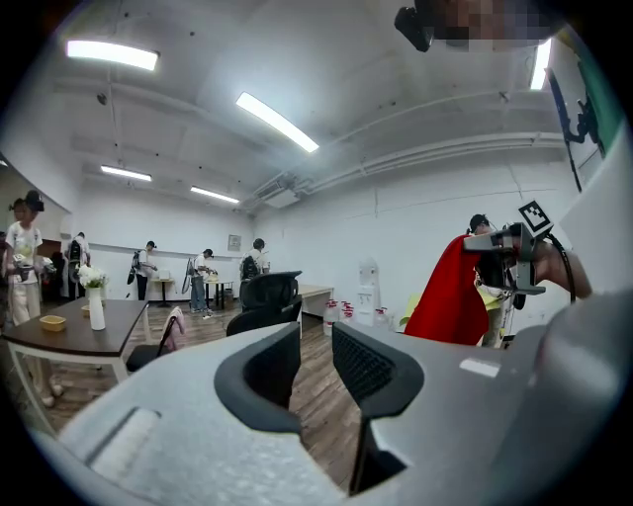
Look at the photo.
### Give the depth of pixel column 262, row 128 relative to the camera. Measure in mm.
Pixel column 262, row 128 sits about 2170 mm away.

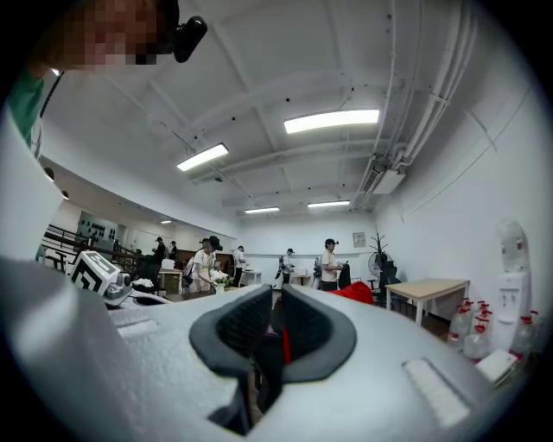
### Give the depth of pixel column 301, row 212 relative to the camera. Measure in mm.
Pixel column 301, row 212 sits about 5154 mm away.

